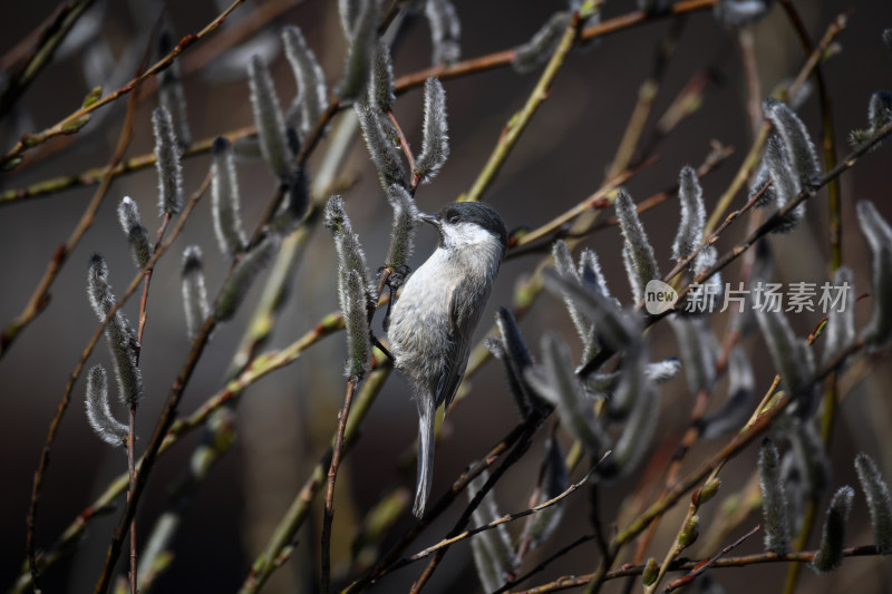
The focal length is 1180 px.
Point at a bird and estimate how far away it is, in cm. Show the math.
Location: (445, 315)
Edge pixels: (416, 516), (469, 202)
Span in the image = √((469 − 416)² + (516 − 202)²) = 318 px
Real span ≈ 12.9 cm
Depth = focal length × real span / span in the image = 1180 × 12.9 / 318 = 47.9 cm
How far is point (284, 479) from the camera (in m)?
0.611
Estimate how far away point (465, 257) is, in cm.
48.8
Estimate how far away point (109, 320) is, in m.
0.339
